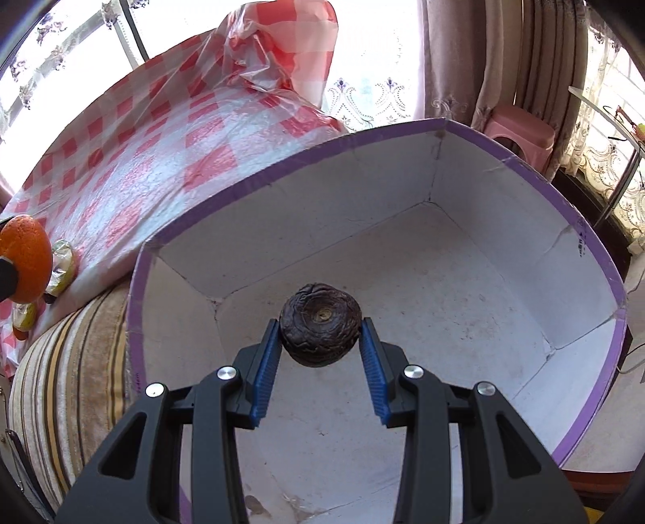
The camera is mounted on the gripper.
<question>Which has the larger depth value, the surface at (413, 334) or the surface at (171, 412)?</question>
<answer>The surface at (413, 334).</answer>
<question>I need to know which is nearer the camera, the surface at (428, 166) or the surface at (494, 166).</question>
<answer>The surface at (494, 166).</answer>
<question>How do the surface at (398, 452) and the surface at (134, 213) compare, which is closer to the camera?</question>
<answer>The surface at (398, 452).</answer>
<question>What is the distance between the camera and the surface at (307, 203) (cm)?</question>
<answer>21.7 cm.</answer>
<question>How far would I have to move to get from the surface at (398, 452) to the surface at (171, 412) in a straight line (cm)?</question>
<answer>17.8 cm.</answer>
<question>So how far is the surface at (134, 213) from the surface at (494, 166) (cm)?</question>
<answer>35.4 cm.</answer>
